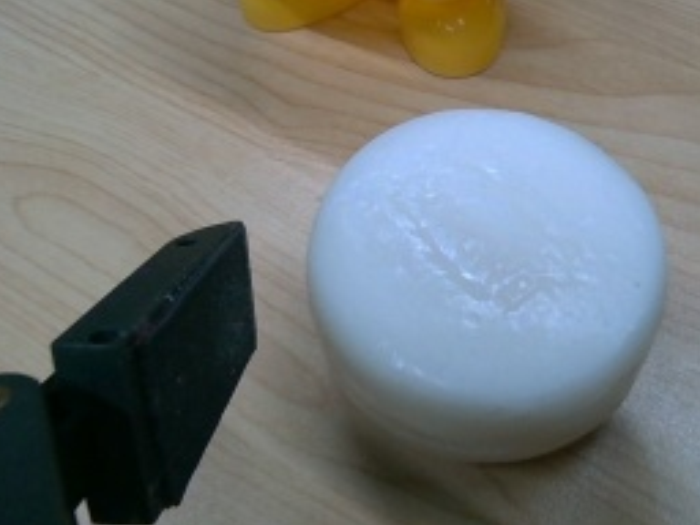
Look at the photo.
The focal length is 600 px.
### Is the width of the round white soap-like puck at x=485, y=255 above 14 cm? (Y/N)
N.

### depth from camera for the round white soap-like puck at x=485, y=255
10.0 cm.

